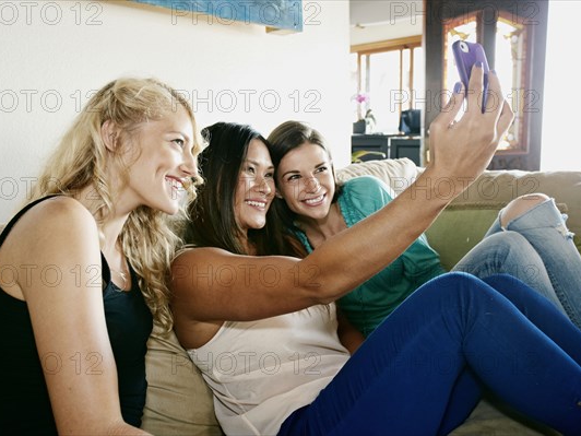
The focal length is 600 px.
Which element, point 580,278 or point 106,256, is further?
point 580,278

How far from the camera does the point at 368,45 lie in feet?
28.4

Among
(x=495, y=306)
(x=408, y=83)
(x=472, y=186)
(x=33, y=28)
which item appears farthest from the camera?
(x=408, y=83)

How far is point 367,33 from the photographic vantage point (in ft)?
27.8

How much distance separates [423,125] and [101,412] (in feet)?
12.4

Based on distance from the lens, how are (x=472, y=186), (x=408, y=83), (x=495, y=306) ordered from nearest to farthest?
(x=495, y=306) < (x=472, y=186) < (x=408, y=83)

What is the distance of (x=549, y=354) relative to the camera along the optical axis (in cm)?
110

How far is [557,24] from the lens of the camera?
455cm

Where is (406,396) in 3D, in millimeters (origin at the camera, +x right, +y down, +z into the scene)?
(218, 334, 1130)

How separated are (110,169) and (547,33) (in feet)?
13.2

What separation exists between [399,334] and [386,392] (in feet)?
0.36

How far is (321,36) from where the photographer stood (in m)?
2.42

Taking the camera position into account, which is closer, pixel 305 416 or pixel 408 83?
pixel 305 416

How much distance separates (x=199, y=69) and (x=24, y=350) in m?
1.19

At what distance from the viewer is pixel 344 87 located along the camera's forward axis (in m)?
2.55

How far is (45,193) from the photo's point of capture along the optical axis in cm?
110

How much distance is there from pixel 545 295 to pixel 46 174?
1.18 metres

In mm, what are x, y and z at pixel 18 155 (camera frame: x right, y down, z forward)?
(-665, -152, 1450)

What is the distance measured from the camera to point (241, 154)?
1.45 m

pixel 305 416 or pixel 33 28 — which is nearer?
pixel 305 416

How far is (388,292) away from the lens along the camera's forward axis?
1729 millimetres

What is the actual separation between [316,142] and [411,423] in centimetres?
86

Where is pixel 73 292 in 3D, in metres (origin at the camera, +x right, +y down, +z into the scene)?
(-0.32, 0.11, 0.87)
